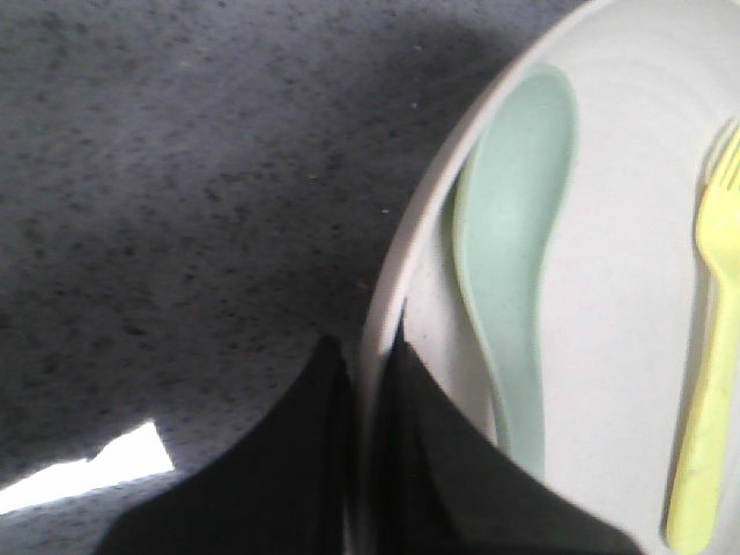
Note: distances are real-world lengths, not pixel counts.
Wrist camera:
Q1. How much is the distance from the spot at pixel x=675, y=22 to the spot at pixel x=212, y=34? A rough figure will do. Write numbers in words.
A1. six inches

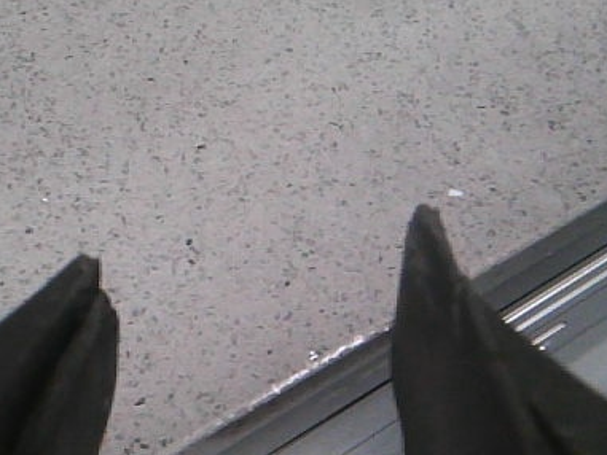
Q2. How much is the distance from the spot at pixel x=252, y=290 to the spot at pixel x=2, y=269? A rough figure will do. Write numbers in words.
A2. four inches

